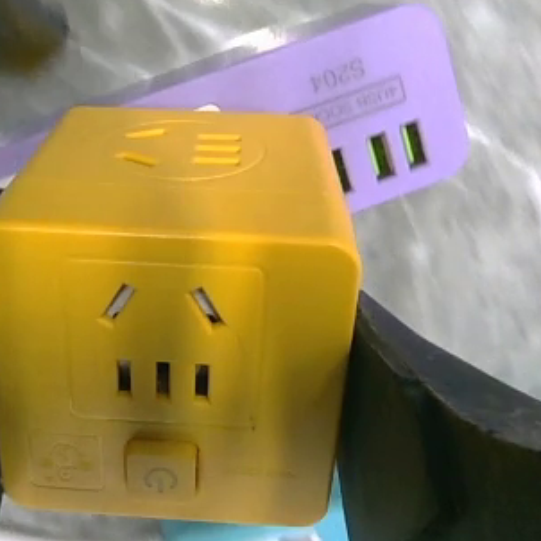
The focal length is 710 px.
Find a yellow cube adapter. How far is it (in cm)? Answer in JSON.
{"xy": [167, 266], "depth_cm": 10.4}
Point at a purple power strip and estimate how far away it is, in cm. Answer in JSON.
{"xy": [369, 70], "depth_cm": 17.8}
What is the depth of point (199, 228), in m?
0.103
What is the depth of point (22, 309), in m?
0.109
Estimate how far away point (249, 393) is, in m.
0.112
